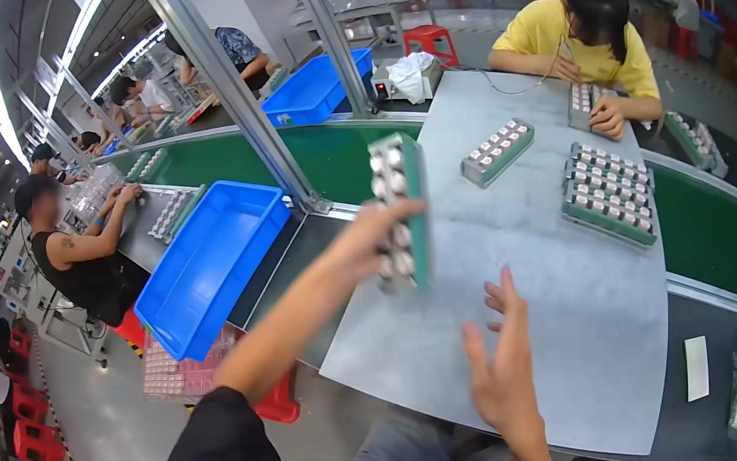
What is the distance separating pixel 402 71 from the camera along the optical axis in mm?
798

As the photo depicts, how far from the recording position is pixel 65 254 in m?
0.779

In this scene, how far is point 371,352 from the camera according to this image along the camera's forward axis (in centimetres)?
44.8

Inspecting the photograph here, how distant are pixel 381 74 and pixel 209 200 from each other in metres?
0.625

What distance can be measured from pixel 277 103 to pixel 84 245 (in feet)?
3.084

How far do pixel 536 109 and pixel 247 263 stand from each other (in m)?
0.782

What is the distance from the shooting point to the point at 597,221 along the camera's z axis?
43.3 centimetres

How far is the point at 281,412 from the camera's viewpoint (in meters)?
1.069

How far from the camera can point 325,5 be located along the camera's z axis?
60.2cm

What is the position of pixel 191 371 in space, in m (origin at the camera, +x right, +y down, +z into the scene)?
(-0.567, 0.448, 0.804)

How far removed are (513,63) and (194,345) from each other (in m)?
1.117

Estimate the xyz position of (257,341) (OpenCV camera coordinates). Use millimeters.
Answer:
(-125, 125, 318)

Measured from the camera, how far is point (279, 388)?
1024 millimetres

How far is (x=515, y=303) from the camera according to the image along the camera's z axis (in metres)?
0.281

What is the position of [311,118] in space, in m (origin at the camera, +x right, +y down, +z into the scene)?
(-0.178, -0.359, 0.933)

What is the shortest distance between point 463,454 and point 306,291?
56.2cm

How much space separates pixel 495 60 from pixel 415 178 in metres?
0.741

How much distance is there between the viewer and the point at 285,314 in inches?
13.10
